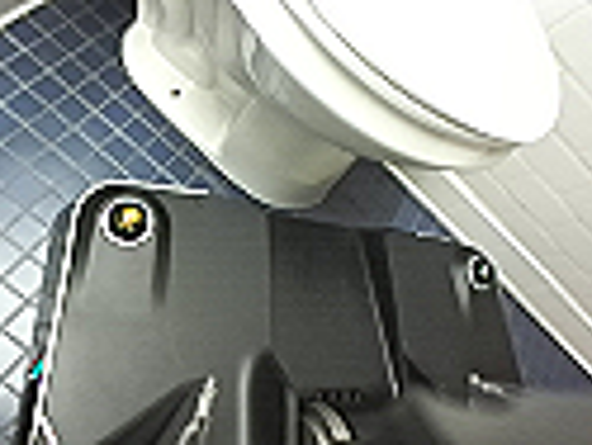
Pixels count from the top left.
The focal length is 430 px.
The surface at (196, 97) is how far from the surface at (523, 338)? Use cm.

Around 106.5 centimetres, point to point.

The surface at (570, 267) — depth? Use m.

Roughly 1.103 metres.

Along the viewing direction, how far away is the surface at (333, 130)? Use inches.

Roughly 22.0 inches from the viewpoint.

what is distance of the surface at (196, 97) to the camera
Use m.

The depth is 0.864 metres.

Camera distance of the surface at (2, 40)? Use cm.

74.7 centimetres.

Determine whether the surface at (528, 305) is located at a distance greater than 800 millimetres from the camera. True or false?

true

